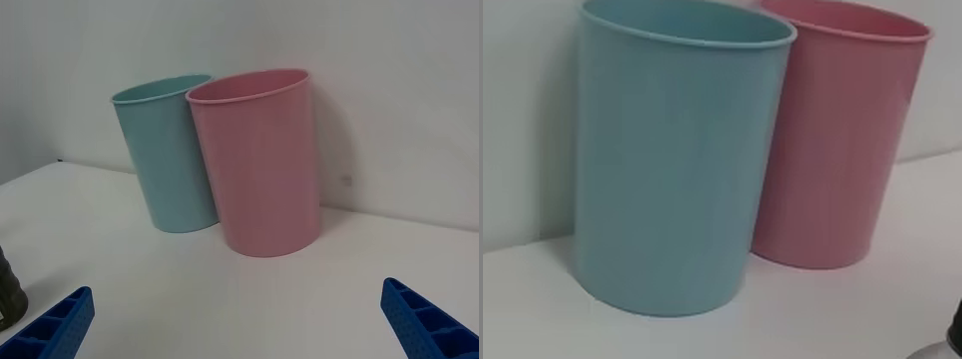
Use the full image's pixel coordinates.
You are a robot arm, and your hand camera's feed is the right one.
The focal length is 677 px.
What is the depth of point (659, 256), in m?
0.51
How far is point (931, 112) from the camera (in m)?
0.89
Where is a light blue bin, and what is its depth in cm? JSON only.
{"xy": [676, 152], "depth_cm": 47.2}
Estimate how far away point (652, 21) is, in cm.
56.7
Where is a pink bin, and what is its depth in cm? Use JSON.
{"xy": [837, 131], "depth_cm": 56.9}
